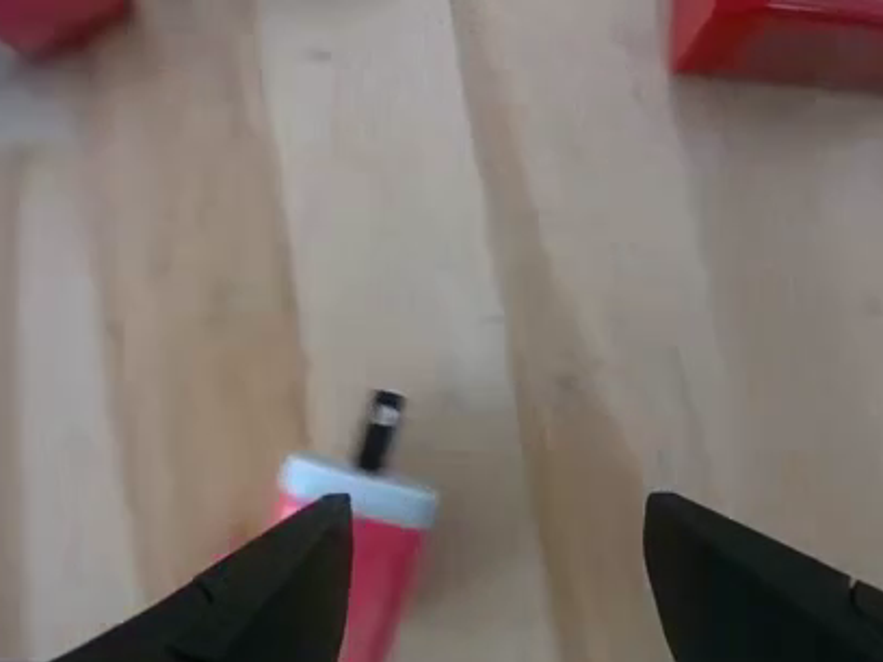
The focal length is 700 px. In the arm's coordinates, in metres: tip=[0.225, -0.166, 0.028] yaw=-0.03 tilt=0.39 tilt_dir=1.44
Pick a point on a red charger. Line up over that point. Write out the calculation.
Red charger: at (371, 559)
Going straight down, the gripper lands at: (480, 493)
Error right in the image ~ -0.022 m
Error up in the image ~ -0.008 m
Image right, in the arm's axes = (cos(yaw), sin(yaw)) = (cos(-0.03), sin(-0.03)) = (1.000, -0.030)
Image up, in the arm's axes = (-sin(yaw), cos(yaw)) = (0.030, 1.000)
Move = error right * image right + error up * image up = -0.022 * (1.000, -0.030) + (-0.008) * (0.030, 1.000) = (-0.022, -0.007) m
Target = tip + move = (0.225, -0.166) + (-0.022, -0.007) = (0.203, -0.173) m
Length of the move = sqrt((-0.022)**2 + (-0.007)**2) = 0.023 m
Lined up to begin with (within 0.02 m)? 0.023 >= 0.02, so no
